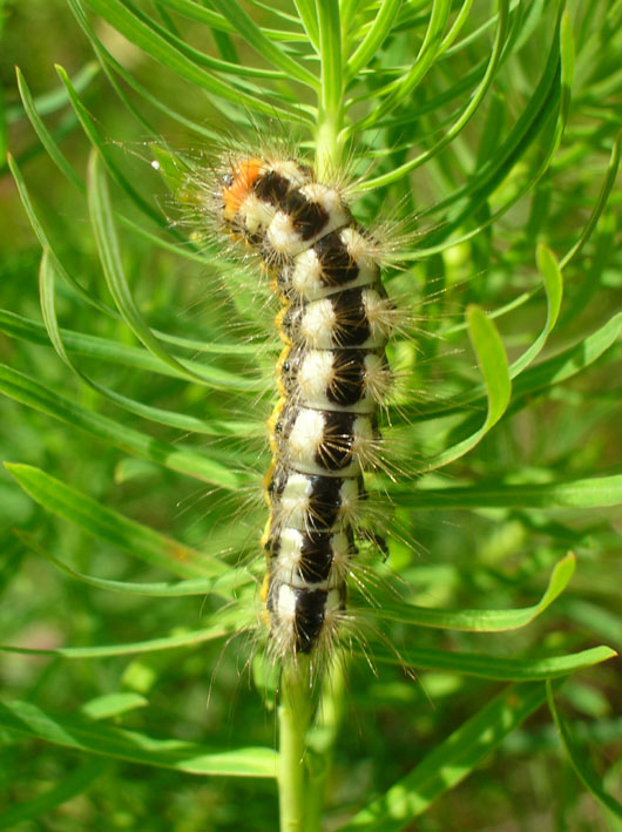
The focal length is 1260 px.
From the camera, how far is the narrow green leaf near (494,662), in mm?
Somewhere near 88 mm.
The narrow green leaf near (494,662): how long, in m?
Probably 0.017 m.
